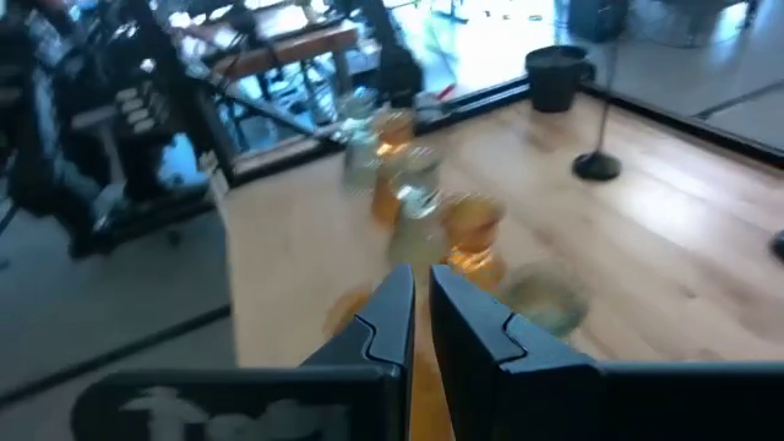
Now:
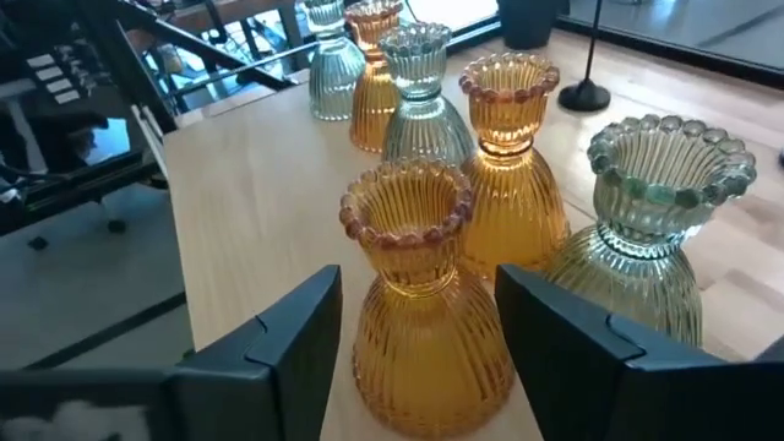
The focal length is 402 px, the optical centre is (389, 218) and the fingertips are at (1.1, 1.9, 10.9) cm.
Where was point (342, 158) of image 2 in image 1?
[363, 226]
